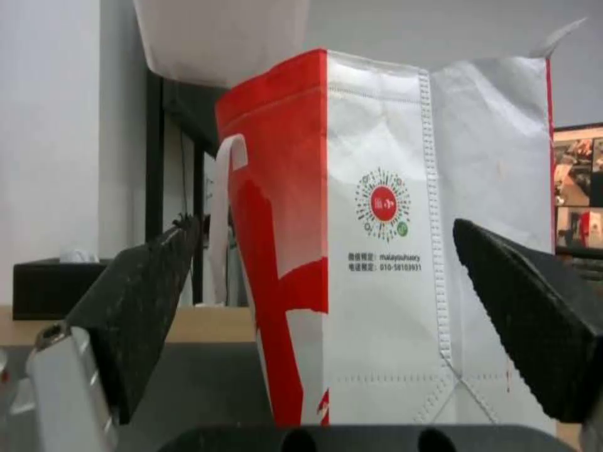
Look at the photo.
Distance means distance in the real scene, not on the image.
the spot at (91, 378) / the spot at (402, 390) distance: 21.7 cm
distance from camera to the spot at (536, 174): 24.7 cm
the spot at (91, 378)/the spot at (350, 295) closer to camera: the spot at (91, 378)
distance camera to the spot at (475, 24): 291.5 cm
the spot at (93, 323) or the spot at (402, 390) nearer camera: the spot at (93, 323)
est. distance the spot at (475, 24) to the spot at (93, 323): 362.1 cm
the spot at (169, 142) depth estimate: 111.2 cm
